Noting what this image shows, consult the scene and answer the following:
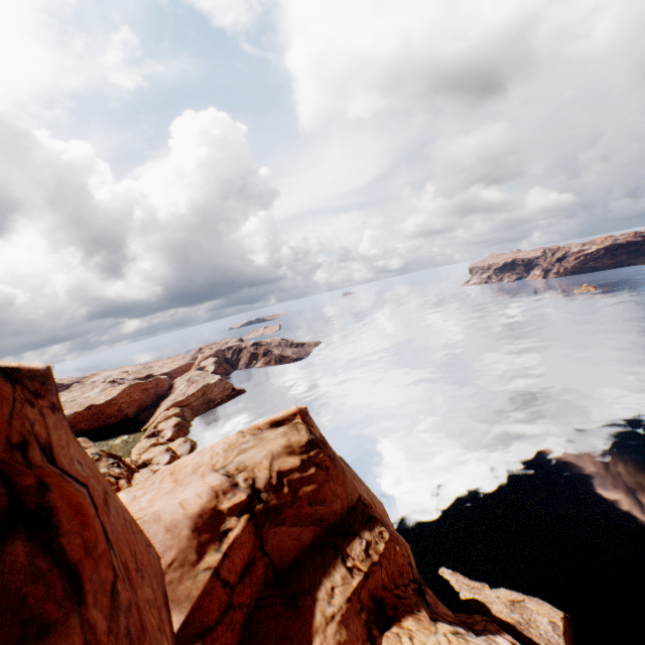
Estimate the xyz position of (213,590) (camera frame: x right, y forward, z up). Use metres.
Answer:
(-3.97, 11.71, -9.72)

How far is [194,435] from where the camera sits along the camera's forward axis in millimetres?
73125

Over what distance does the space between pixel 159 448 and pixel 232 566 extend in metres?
58.9

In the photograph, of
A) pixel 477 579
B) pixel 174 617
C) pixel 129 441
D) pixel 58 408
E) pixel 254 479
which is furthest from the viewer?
pixel 129 441

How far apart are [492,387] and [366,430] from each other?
2623cm

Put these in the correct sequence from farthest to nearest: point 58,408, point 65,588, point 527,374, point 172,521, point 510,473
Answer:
point 527,374 → point 510,473 → point 172,521 → point 58,408 → point 65,588

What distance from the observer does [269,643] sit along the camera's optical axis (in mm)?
11500

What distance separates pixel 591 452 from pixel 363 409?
118ft

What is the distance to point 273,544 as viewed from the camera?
1488 centimetres

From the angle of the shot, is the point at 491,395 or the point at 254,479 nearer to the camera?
the point at 254,479

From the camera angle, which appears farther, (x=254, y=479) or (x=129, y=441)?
(x=129, y=441)

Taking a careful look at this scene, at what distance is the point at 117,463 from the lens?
2024 inches

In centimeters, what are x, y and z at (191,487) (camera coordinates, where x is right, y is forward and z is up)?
(-654, 1617, -826)

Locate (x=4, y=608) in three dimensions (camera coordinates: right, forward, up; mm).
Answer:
(-2567, 2604, -2307)

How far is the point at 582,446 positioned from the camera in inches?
1599

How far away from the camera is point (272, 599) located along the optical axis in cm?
1304

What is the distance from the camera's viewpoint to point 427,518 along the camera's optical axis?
116 feet

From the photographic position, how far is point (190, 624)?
10.6 m

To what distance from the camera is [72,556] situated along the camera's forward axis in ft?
11.2

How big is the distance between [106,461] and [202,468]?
45149 millimetres

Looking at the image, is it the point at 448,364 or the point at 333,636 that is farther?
the point at 448,364

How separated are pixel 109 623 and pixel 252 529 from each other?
12515mm

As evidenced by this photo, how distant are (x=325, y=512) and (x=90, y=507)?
49.5 ft
